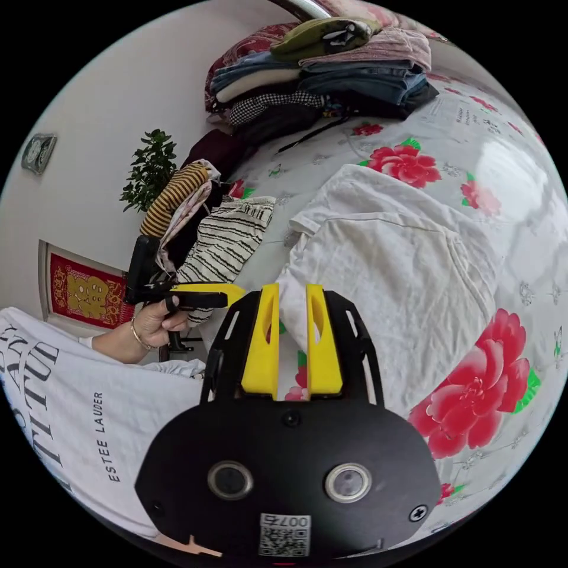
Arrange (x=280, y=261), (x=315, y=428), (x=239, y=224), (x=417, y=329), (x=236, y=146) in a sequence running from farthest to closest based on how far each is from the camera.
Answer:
(x=236, y=146), (x=239, y=224), (x=280, y=261), (x=417, y=329), (x=315, y=428)

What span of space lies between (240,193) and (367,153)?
482mm

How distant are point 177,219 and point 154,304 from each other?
509 mm

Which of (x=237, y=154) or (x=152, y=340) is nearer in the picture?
(x=152, y=340)

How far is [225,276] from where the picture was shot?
42.2cm

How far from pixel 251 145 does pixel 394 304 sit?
0.919 metres

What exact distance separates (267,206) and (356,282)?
31.7cm

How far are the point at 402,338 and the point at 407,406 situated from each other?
0.322 feet

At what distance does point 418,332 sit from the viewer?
0.183 meters

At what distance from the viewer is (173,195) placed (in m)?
0.477

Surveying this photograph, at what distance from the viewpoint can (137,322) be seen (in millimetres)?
209

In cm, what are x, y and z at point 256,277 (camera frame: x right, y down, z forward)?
(-6.9, -3.3, 39.7)

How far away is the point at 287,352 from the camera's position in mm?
289

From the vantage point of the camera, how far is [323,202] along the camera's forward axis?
0.339 m

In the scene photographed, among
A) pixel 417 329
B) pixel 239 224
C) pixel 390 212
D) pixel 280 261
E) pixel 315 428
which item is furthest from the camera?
pixel 239 224

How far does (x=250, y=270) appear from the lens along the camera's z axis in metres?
0.417

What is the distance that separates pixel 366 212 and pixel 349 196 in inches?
2.51

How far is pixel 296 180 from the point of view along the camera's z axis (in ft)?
1.386

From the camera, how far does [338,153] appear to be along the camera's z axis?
0.365 meters

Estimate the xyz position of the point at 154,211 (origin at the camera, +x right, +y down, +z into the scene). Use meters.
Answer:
(-0.494, -0.301, 0.470)

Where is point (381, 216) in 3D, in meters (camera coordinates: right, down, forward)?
(0.167, -0.130, 0.243)

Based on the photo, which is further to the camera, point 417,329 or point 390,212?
point 390,212

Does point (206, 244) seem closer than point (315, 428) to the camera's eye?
No
